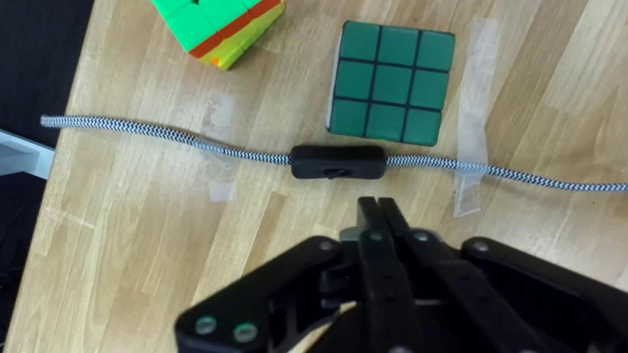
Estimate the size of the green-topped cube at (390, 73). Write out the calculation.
Real size ≈ 5.4 cm
Opposite edges: (382, 139), (397, 27)
Size in pixels = √((397 − 382)² + (139 − 27)²) = 113 px
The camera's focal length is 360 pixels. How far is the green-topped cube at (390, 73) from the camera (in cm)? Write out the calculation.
Depth = focal length × real size / size in pixels = 360 × 5.4 / 113 = 17.2 cm
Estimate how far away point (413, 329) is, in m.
0.07
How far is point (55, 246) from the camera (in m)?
0.25
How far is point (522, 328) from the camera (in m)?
0.08
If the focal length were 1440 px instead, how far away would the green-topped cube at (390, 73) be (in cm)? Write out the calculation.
Depth = focal length × real size / size in pixels = 1440 × 5.4 / 113 = 68.8 cm
